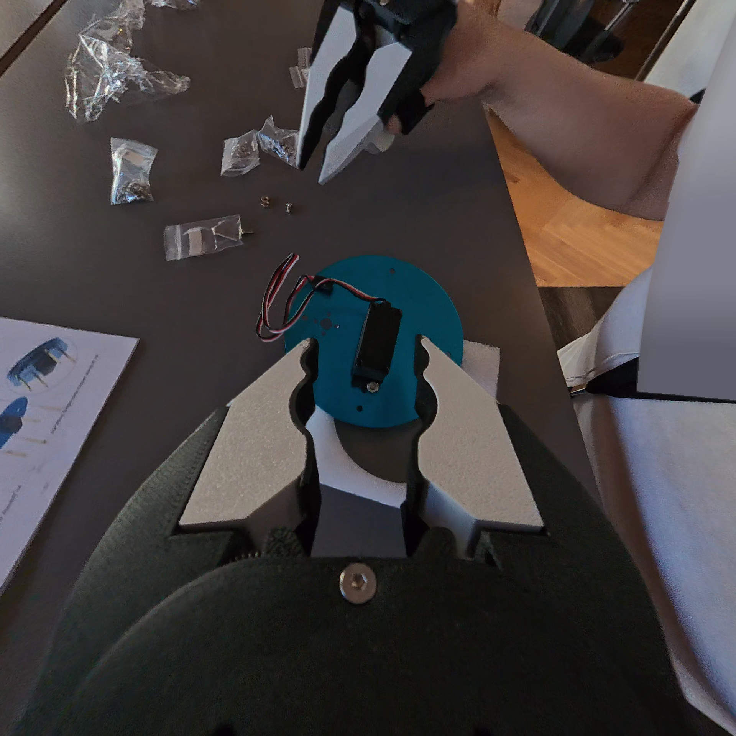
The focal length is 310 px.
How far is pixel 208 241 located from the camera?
0.887 ft

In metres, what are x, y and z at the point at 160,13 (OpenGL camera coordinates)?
(-0.296, 0.506, -0.441)

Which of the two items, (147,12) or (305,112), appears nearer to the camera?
(305,112)

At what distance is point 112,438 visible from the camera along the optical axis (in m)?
0.20

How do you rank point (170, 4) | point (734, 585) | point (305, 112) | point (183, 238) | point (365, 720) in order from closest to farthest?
point (365, 720) → point (734, 585) → point (305, 112) → point (183, 238) → point (170, 4)

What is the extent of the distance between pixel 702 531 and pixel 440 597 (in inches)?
8.11

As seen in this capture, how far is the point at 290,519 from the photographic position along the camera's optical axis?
72 mm

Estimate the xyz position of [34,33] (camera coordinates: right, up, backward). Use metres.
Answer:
(-0.454, 0.456, -0.421)

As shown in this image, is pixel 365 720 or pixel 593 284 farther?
pixel 593 284

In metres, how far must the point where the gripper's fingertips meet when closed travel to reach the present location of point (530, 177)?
2.56

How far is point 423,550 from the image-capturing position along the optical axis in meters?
0.06

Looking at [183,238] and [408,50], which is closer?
[408,50]

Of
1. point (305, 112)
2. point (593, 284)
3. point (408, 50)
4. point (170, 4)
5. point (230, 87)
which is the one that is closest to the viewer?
point (408, 50)

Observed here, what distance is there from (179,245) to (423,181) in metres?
0.23

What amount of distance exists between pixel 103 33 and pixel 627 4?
9.167ft

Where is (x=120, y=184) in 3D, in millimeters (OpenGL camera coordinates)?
(-228, 169, -285)

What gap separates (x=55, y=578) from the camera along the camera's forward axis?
16.9cm

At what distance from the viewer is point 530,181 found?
2066 millimetres

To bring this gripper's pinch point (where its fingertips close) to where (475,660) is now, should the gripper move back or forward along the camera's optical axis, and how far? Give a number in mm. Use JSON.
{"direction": "back", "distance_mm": 111}

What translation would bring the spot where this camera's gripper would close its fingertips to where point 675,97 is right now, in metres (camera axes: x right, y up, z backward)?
(0.274, 0.227, -0.122)

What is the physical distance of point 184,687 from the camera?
40 millimetres

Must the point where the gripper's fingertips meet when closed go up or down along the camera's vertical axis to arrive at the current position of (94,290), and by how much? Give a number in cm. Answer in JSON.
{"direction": "up", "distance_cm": 4.8}

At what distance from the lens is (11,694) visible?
0.15 metres

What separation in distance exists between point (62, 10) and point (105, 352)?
604mm

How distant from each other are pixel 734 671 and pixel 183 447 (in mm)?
261

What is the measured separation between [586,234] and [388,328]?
2.28 m

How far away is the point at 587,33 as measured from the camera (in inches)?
76.13
